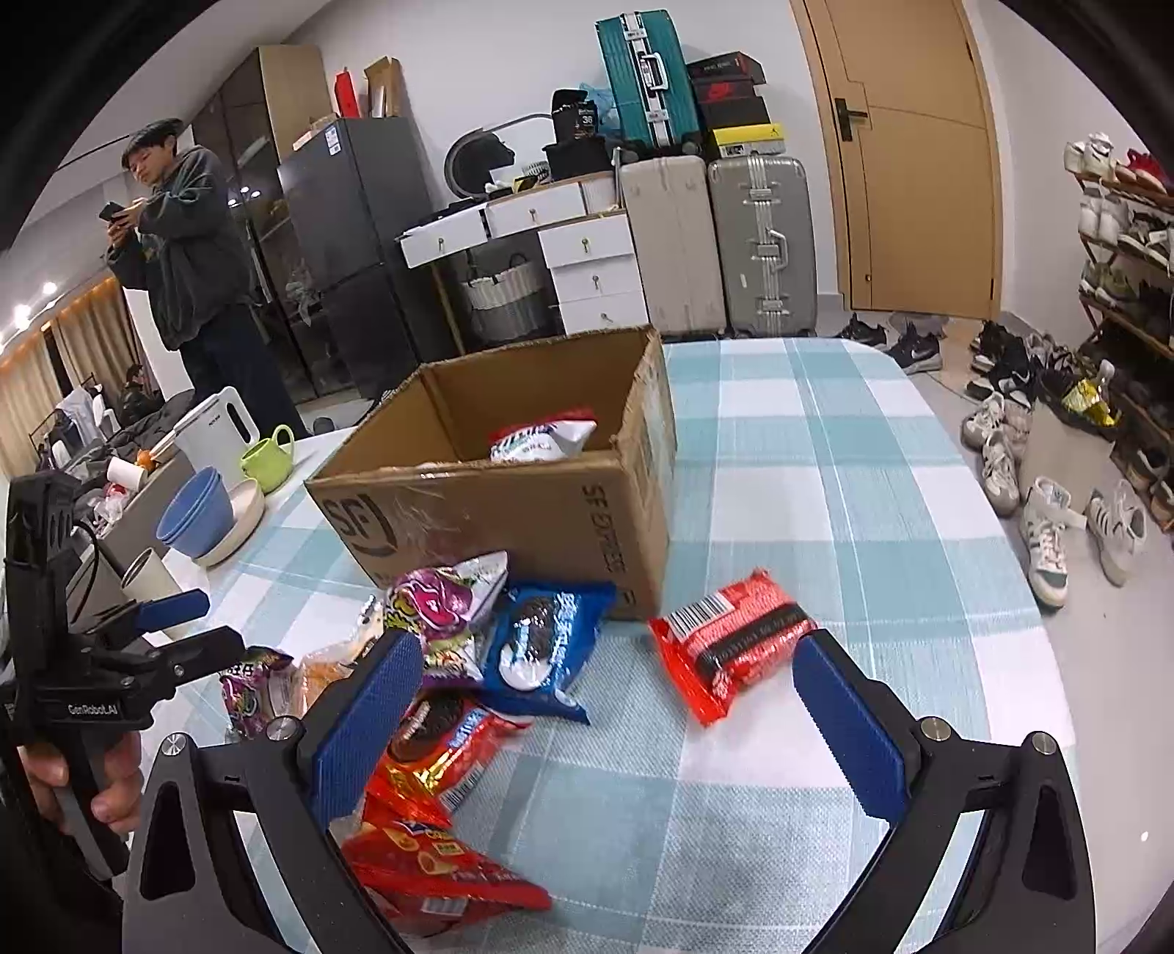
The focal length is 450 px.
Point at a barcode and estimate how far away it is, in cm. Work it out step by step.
Position in the image: (690, 617)
Endpoints: (672, 630), (725, 597)
Apparent size = sqrt((725 - 672)**2 + (630 - 597)**2) = 62 px
Physical size ~ 2.9 cm
Distance from the camera = focal length * physical size / apparent size = 450 * 2.9 / 62 = 21.0 cm
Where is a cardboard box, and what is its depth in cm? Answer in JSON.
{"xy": [588, 518], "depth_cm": 18.7}
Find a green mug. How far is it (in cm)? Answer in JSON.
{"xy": [266, 461], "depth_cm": 68.7}
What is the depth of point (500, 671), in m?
0.196
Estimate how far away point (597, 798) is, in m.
0.164
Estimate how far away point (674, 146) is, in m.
1.195
